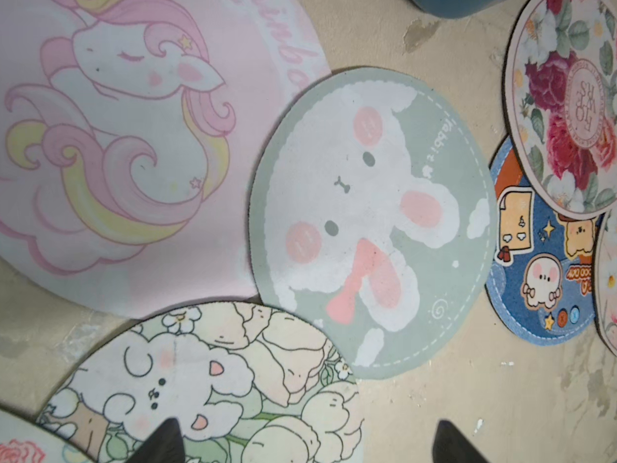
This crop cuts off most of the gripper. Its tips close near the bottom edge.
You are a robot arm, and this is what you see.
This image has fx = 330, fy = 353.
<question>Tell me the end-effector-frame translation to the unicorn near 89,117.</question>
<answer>Left 3.9 inches, then up 2.8 inches, then forward 3.5 inches</answer>
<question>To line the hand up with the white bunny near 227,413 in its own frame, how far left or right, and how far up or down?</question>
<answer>Left 2.0 inches, then down 2.4 inches</answer>
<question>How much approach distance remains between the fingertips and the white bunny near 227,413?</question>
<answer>2.3 inches</answer>
